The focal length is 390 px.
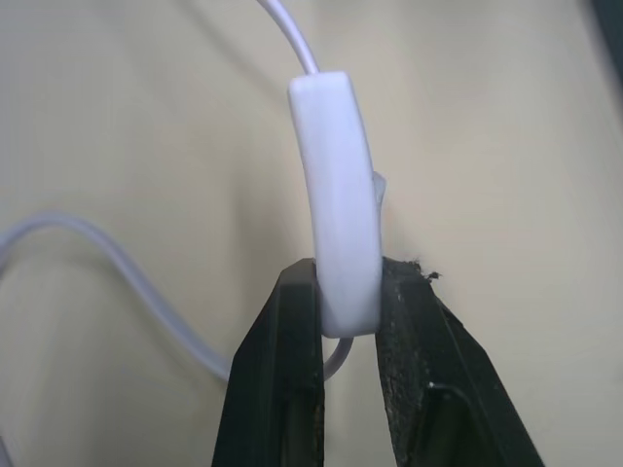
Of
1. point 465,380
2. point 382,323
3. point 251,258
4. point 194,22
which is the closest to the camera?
point 465,380

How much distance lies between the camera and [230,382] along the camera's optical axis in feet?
0.211

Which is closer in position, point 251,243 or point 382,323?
point 382,323

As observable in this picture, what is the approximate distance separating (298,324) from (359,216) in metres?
0.026

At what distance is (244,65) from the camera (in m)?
0.167

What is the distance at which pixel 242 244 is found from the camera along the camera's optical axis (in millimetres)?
138

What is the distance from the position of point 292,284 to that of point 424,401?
3.1cm

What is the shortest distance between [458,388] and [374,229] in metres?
0.034

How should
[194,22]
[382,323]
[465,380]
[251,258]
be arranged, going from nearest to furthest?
[465,380] < [382,323] < [251,258] < [194,22]

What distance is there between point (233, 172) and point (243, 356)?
9.4 centimetres

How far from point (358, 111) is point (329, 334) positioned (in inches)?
1.92

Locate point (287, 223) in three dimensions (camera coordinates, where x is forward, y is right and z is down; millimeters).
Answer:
(143, -9, -4)

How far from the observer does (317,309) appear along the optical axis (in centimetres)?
7.1

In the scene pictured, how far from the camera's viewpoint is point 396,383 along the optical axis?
73 millimetres

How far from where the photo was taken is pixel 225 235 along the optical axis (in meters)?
0.138

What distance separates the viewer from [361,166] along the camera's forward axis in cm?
8.1

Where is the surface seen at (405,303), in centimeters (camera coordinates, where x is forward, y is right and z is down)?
(7.1, 1.7, 1.3)

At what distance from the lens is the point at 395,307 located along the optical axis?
7.2 centimetres

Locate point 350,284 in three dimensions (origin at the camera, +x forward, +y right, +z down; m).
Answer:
(0.080, 0.008, 0.010)

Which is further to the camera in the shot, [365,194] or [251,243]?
[251,243]

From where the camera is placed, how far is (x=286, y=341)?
6.7 centimetres

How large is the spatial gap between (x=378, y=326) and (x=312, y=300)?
20 millimetres

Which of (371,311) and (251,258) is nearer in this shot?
(371,311)
